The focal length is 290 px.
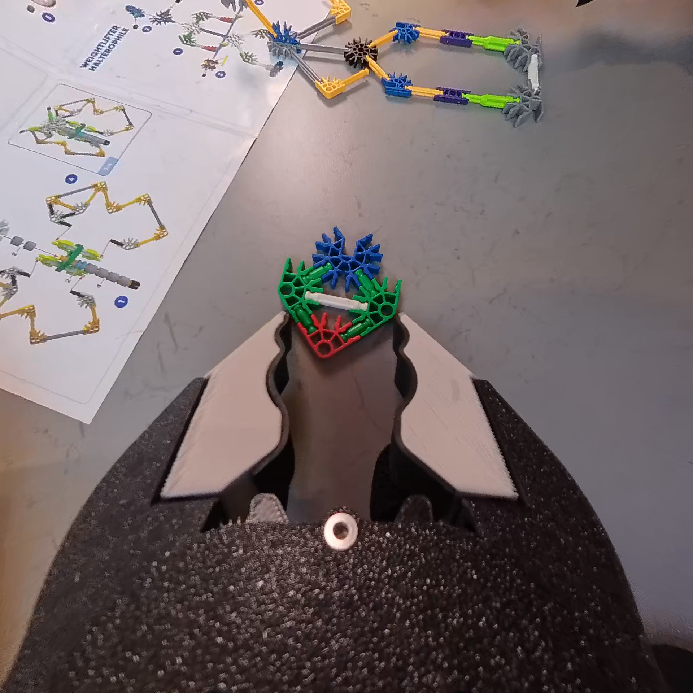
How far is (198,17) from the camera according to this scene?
212 mm

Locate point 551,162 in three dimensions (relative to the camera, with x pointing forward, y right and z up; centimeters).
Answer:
(18.3, 12.9, 11.6)

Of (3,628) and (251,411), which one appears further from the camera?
(3,628)

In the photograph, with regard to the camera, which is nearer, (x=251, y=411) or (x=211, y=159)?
(x=251, y=411)

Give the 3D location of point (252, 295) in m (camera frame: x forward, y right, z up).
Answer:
(0.158, -0.051, 0.028)

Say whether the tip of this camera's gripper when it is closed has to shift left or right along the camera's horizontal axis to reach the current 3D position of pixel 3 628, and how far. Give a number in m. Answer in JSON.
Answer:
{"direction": "left", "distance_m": 0.139}

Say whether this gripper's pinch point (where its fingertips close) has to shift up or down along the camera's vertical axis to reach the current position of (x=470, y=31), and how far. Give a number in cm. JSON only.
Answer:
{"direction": "up", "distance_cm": 21.5}

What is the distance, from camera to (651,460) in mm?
138

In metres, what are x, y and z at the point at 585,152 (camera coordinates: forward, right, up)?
(0.185, 0.152, 0.123)

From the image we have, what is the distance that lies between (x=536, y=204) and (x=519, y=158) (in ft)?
0.113

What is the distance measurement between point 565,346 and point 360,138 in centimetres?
17.4

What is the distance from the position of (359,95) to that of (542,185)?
5.23 inches

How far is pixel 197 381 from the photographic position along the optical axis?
92 millimetres

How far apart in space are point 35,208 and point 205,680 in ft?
0.790

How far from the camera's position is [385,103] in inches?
7.65

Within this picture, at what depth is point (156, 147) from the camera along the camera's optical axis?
0.182 meters

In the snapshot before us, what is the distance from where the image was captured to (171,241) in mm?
166

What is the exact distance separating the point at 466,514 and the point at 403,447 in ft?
0.061

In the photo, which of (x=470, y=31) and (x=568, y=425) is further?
(x=470, y=31)

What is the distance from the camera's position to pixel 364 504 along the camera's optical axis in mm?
132

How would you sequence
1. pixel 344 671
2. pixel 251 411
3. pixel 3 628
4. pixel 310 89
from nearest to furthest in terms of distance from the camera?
pixel 344 671
pixel 251 411
pixel 3 628
pixel 310 89

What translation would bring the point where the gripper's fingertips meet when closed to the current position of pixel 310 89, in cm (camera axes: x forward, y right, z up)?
(4.4, -2.5, 15.9)

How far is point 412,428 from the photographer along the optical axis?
0.077 meters

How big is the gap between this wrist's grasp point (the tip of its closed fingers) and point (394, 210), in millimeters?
76

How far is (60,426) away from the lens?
139 millimetres

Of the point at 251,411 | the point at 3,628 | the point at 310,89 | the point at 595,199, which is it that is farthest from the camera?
the point at 310,89

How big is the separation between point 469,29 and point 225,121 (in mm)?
191
